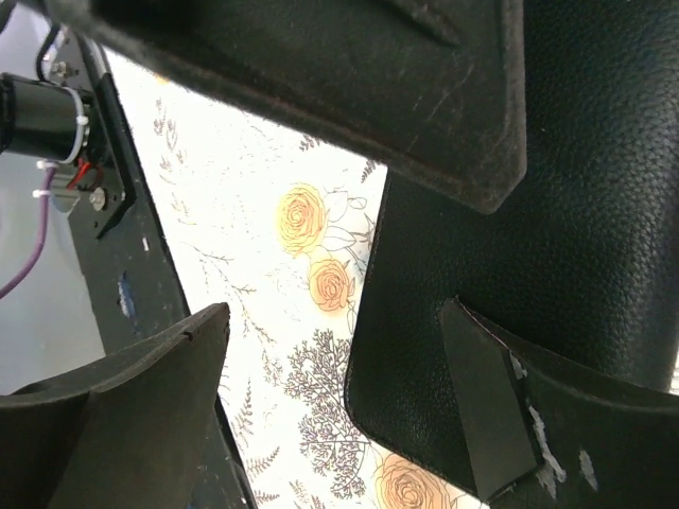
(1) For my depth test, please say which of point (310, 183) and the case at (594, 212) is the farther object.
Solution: The farther one is point (310, 183).
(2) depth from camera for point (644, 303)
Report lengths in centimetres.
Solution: 11.8cm from the camera.
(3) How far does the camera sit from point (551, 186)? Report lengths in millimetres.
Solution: It's roughly 129mm from the lens.
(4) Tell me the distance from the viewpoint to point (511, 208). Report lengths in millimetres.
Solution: Around 136mm.
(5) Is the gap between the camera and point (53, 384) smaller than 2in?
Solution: No.
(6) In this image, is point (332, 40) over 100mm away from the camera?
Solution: No.
